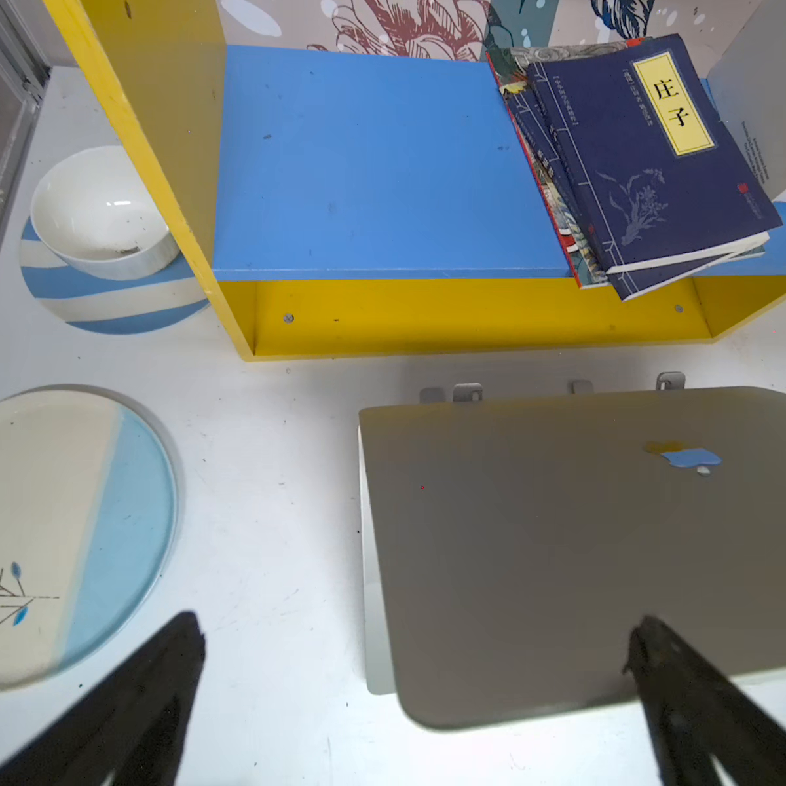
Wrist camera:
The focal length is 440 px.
Along the gripper's pointing direction, the cream plate @ x=21, y=542 lies ahead of the fingertips by 0.192 m.
The lateral shift required before the jaws line up with the cream plate @ x=21, y=542 is 0.311 m left.
